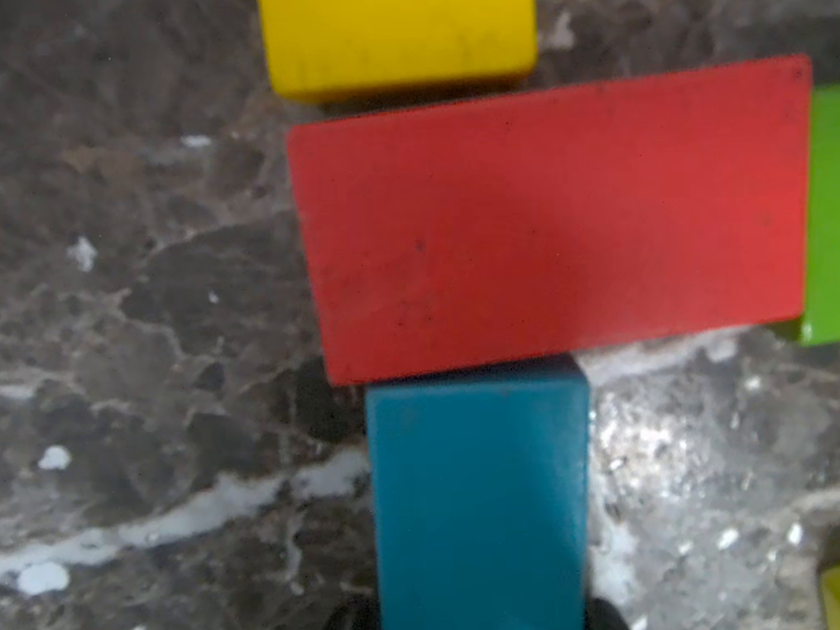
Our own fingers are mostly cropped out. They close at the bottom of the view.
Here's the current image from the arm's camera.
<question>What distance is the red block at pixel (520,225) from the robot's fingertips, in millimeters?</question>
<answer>67 millimeters</answer>
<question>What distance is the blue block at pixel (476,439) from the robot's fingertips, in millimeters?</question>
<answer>42 millimeters</answer>
